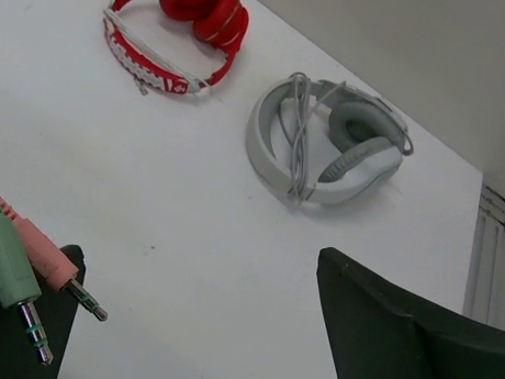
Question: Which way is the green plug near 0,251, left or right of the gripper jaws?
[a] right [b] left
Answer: [b]

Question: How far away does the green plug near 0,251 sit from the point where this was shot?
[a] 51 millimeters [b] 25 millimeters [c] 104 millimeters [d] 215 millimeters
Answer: [c]

